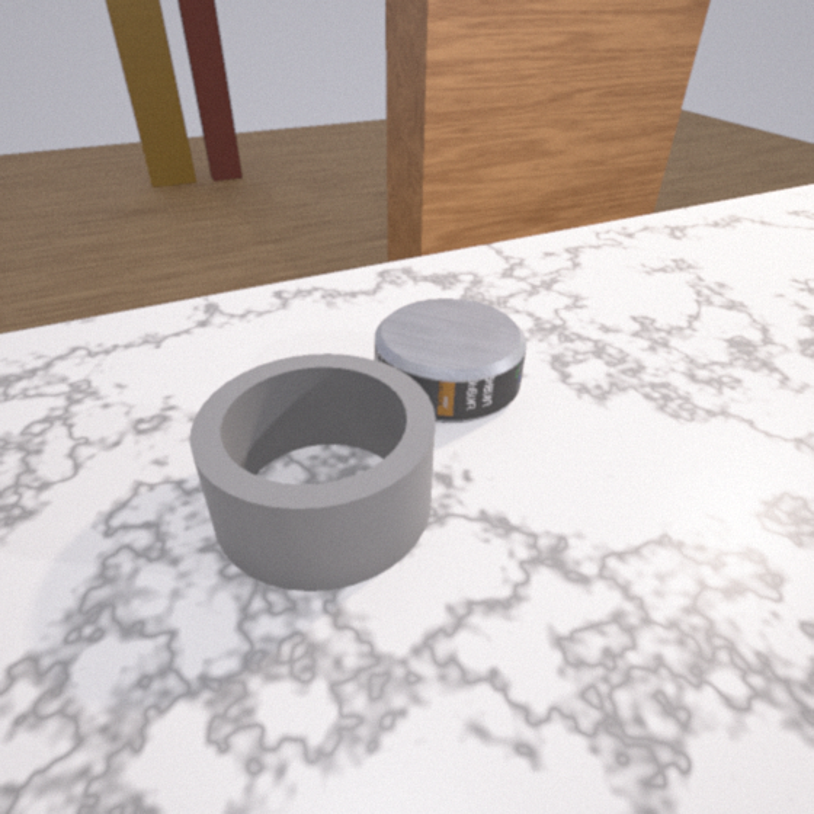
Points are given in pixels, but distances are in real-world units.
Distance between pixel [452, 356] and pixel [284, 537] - 5.3 inches
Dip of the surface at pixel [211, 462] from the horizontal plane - 0°
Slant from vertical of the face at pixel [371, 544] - 0°
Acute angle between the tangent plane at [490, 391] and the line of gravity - 0°
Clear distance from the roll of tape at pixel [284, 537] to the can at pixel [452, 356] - 0.8 inches
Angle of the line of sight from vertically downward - 52°
